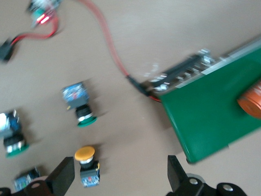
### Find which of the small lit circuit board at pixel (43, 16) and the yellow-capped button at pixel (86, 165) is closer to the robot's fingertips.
yellow-capped button

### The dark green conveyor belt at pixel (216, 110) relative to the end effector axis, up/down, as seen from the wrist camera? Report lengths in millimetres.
34 up

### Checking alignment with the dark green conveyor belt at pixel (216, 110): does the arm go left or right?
right

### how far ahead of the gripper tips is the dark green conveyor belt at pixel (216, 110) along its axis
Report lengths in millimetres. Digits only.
112

